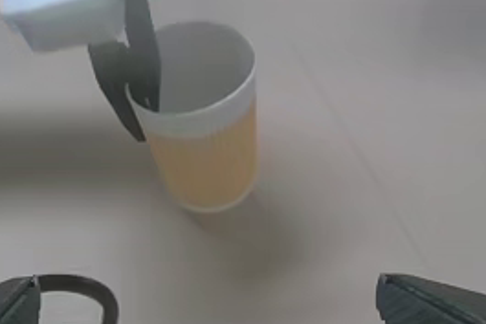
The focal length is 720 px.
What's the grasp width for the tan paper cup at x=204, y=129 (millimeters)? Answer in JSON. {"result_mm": 60}
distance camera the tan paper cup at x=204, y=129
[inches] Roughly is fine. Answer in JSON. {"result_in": 14}
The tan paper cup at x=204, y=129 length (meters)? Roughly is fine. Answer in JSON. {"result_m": 0.10}
